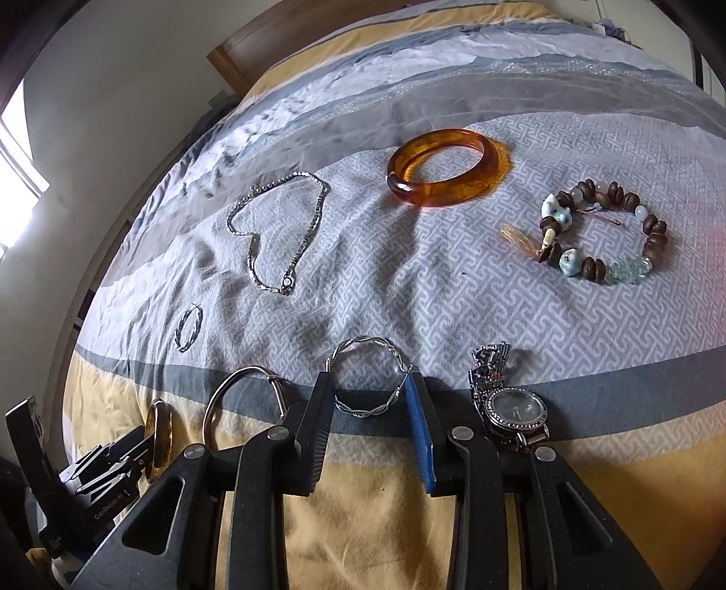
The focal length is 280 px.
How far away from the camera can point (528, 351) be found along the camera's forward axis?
92 mm

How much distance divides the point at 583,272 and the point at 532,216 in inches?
1.58

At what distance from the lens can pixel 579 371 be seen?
0.258 feet

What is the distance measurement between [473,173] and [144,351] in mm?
331

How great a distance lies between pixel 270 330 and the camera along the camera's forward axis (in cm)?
15.3

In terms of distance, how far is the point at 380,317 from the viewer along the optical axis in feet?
0.42

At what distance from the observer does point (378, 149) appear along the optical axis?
20.0 cm

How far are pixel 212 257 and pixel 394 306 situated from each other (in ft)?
0.64

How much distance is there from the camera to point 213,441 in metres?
0.13

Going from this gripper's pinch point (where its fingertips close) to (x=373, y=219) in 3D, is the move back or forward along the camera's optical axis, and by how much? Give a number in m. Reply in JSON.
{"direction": "forward", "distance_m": 0.030}

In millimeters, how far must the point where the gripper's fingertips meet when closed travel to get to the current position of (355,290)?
49

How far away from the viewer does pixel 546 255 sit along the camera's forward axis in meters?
0.10

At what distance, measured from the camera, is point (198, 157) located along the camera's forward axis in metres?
0.78

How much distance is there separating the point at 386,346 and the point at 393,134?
186 mm

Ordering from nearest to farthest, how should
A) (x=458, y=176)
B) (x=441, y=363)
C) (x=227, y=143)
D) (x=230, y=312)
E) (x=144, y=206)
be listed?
(x=441, y=363), (x=458, y=176), (x=230, y=312), (x=227, y=143), (x=144, y=206)

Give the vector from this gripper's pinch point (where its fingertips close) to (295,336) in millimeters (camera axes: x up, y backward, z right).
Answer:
(22, -15, -40)

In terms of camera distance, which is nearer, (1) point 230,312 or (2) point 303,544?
(2) point 303,544

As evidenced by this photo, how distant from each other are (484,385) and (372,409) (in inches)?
1.83

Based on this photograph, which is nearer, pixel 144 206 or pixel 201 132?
pixel 144 206

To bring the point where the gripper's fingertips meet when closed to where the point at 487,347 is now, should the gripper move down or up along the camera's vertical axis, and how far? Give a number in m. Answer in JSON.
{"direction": "up", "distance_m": 0.022}

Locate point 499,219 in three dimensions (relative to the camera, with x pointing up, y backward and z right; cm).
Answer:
(4.4, -12.3, 6.4)

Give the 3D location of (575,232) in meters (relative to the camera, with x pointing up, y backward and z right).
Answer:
(0.036, -0.100, 0.095)

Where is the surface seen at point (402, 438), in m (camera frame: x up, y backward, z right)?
(-0.050, -0.100, 0.013)

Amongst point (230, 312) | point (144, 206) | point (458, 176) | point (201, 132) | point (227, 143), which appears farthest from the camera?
point (201, 132)

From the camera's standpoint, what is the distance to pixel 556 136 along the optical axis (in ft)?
0.42

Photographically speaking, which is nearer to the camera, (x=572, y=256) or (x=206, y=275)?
(x=572, y=256)

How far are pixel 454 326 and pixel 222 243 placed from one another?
223 millimetres
